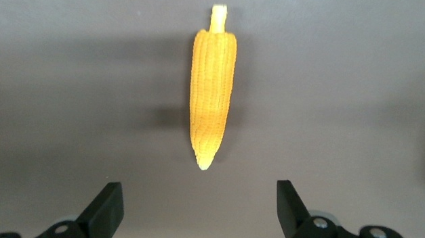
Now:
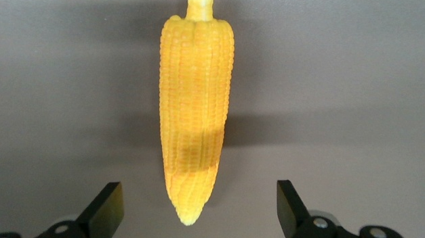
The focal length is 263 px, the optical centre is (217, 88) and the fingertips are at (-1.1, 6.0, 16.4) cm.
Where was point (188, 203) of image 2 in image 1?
[206, 148]
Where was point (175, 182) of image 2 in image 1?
[198, 133]
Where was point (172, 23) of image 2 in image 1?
[201, 33]
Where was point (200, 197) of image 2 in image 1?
[213, 144]
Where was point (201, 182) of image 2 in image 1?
[214, 133]
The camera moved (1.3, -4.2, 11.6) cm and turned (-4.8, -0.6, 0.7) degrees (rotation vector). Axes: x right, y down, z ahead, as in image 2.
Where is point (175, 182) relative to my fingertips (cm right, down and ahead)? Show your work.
In image 1: (198, 133)
Lens distortion: small
With the camera's turn undone = (198, 133) rotated by (4.8, 0.6, -0.7) degrees = (201, 111)
Disparity in y = 111 - 182 = -71 px
Pixels from centre = 111 - 88 = 23 px
Depth = (focal length × move down - pixels from centre × move ahead) / disparity = (263 × (-4.2) - 23 × 11.6) / (-71) = (-1104.6 - 266.8) / (-71) = -1371.4 / (-71) = 19.3 cm
Right of the camera = (x - centre x) × depth / focal length = (175 - 217) × 19.3 / 263 = -3.1 cm
Down from the camera = (y - centre y) × depth / focal length = (182 - 88) × 19.3 / 263 = 6.9 cm
From the fingertips = (right, down, depth) - fingertips = (-3.1, 6.9, 19.3) - (-1.1, 6.0, 16.4) = (-2.0, 0.9, 2.9) cm
Would the fingertips close on that exact spot? no
